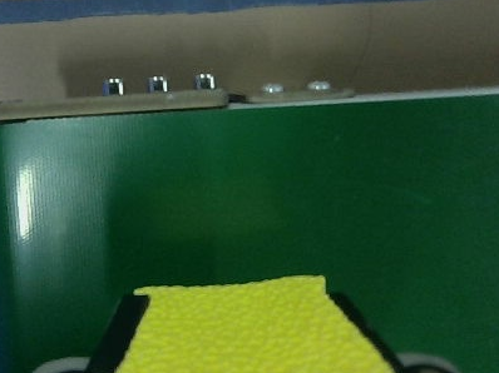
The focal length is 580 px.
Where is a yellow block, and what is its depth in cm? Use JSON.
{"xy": [265, 348], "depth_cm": 12.4}
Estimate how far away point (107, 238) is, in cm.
17.1
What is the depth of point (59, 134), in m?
0.170
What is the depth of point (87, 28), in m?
0.240
